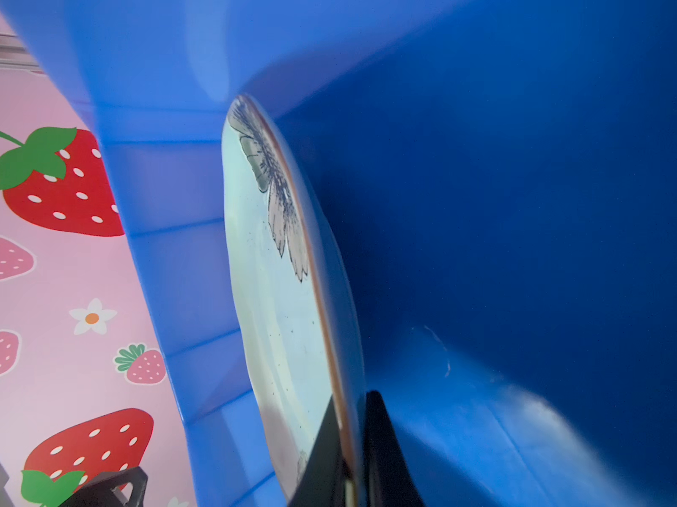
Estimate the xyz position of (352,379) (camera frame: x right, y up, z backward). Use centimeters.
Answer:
(0.4, -3.1, -7.6)

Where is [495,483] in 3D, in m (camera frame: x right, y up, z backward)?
(0.055, -0.076, -0.098)

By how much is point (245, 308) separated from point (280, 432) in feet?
0.281

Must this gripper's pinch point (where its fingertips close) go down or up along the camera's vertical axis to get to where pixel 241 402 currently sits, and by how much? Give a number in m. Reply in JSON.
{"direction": "down", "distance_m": 0.080}

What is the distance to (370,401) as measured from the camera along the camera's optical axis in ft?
0.285

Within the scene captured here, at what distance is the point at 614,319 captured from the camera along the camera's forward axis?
59mm

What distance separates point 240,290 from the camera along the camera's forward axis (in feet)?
0.747

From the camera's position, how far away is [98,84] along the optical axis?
0.117 m

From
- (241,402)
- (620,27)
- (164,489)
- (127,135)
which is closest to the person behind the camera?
(620,27)

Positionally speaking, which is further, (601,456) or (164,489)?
(164,489)

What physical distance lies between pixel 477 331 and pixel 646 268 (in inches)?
1.80

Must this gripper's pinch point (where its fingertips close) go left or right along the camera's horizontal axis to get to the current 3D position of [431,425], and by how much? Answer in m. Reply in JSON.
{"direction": "right", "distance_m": 0.035}

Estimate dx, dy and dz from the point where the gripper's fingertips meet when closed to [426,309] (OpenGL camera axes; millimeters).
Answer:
(28, 28, -12)

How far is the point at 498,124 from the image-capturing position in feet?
0.220

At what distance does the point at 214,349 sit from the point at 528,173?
0.272m

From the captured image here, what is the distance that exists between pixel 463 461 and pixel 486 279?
7.4cm

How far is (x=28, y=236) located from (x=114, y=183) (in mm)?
451

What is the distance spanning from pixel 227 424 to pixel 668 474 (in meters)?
0.274

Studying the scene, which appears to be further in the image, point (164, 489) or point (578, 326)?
point (164, 489)

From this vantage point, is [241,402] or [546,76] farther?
[241,402]

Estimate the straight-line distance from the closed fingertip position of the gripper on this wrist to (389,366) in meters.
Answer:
0.046

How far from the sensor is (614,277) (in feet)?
0.187

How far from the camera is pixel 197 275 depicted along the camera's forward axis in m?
0.253

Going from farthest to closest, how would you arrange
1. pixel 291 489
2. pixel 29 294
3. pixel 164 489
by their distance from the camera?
1. pixel 164 489
2. pixel 29 294
3. pixel 291 489

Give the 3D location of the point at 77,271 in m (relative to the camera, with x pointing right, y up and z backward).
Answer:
(-0.460, -0.030, -0.538)

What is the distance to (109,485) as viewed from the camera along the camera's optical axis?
289 millimetres

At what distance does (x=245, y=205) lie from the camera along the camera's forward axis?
7.47 inches
